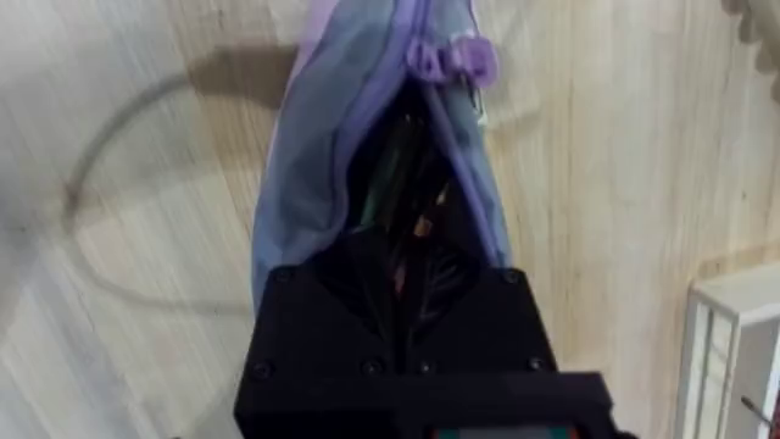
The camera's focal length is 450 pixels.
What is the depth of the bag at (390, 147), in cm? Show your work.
Physical size ≈ 8.9 cm
Edge pixels: (270, 155), (482, 141)
Size in pixels = √((482 - 270)² + (155 - 141)²) = 212 px
Depth = focal length · physical size / size in pixels = 450 · 8.9 / 212 = 18.9 cm
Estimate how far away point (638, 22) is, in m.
0.253
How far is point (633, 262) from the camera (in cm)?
31.0
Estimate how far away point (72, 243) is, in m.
0.234
